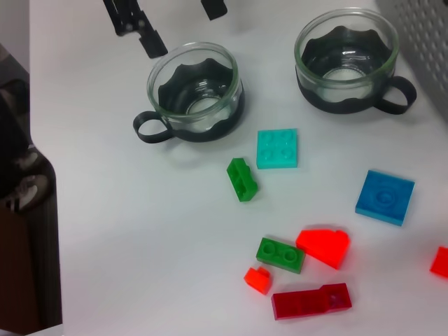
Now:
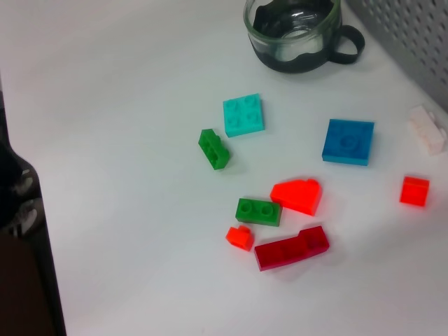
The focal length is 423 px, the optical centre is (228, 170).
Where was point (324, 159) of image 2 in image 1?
[357, 211]
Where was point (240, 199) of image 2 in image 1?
[263, 239]
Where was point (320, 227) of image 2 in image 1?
[344, 284]
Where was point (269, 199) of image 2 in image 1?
[294, 245]
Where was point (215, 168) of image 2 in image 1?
[241, 200]
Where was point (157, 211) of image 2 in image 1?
[175, 233]
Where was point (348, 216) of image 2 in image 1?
[374, 276]
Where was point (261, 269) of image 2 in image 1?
[276, 318]
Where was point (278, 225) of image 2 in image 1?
[299, 272]
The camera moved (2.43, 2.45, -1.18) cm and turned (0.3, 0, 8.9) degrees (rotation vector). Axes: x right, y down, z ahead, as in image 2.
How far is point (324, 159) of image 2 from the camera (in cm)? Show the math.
Same point in image 1: (357, 211)
Lens distortion: small
Without the rotation = (357, 211) rotated by (-0.3, 0, -8.9) degrees = (362, 193)
Shift in x = 362 - 324 = 38 px
Pixels from centre = 362 - 228 = 134 px
Depth = (focal length * move right - pixels from centre * move ahead) / shift = (423 * 2.43 - 134 * (-1.18)) / 38 = (1027.89 - (-158.12)) / 38 = 1186.01 / 38 = 31.2 cm
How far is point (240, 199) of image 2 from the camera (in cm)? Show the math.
Same point in image 1: (263, 239)
Lens distortion: small
Without the rotation = (263, 239) rotated by (-0.3, 0, -8.9) degrees = (273, 235)
Shift in y = 235 - 199 = 36 px
Pixels from centre = 235 - 170 = 65 px
Depth = (focal length * move down - pixels from centre * move ahead) / shift = (423 * 2.45 - 65 * (-1.18)) / 36 = (1036.35 - (-76.7)) / 36 = 1113.05 / 36 = 30.9 cm
